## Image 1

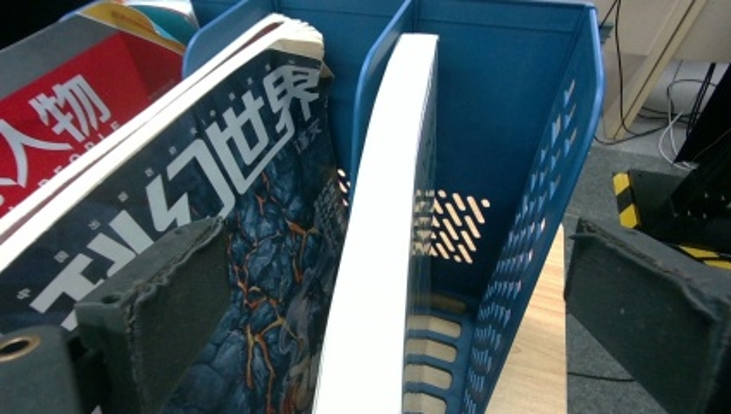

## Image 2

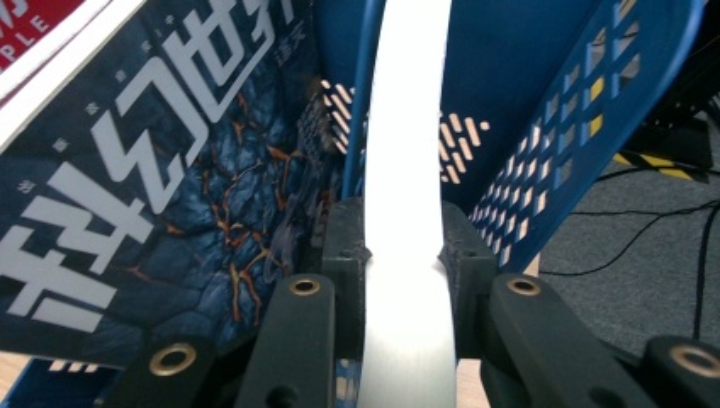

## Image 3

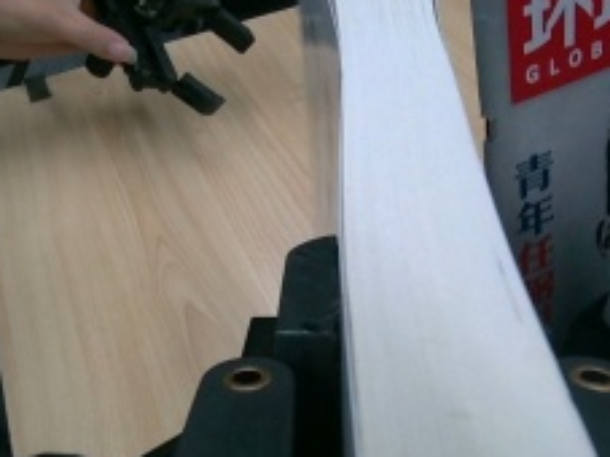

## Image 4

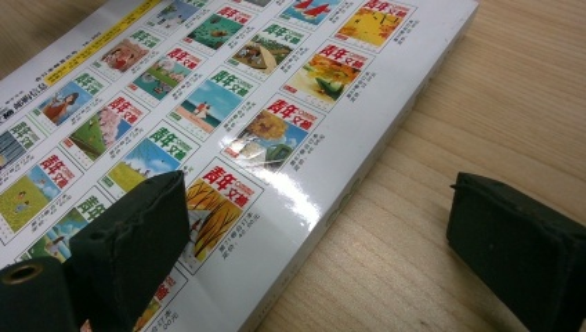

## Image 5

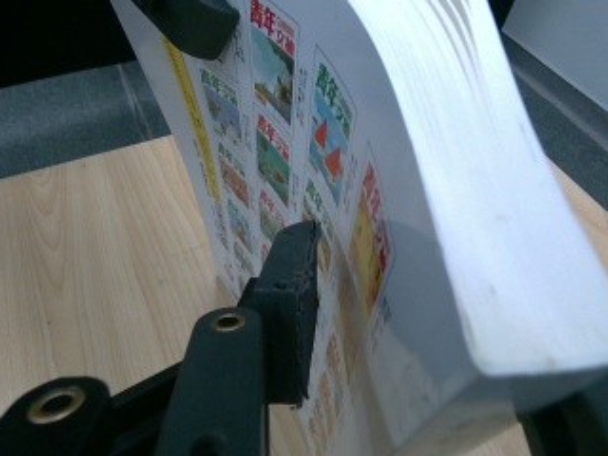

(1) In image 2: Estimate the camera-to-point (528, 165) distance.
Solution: Looks like 19.4 cm.
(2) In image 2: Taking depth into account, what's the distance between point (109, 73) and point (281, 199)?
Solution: Around 12.8 cm, point to point.
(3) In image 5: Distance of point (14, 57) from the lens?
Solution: The depth is 123.9 cm.
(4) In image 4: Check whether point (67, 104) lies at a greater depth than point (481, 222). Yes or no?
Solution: yes
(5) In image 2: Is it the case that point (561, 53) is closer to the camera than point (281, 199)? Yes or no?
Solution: yes
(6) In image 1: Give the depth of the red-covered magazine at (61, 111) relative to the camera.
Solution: Depth: 19.1 cm.
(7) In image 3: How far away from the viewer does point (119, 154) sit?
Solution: Its depth is about 53.4 cm.
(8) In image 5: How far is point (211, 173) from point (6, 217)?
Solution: approx 25.9 cm
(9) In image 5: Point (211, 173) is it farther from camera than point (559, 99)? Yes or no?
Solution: no
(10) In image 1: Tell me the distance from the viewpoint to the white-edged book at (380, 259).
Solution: Looks like 9.7 cm.
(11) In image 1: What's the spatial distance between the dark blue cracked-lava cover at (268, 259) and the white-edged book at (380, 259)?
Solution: The distance is about 13.3 cm.
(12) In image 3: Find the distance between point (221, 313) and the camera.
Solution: About 41.0 cm from the camera.
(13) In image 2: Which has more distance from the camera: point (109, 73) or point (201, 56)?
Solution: Point (201, 56) sits farther back.
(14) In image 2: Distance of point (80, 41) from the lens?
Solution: I'd say 10.0 cm.
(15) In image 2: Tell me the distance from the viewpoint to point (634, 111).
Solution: Roughly 10.6 cm.
